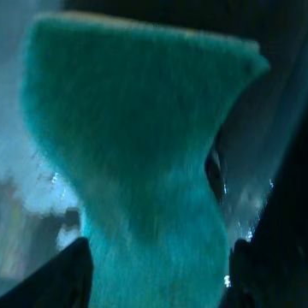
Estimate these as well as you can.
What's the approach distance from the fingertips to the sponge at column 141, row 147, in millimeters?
10 millimeters

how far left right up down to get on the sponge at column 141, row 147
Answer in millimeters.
left: 5 millimeters; up: 35 millimeters

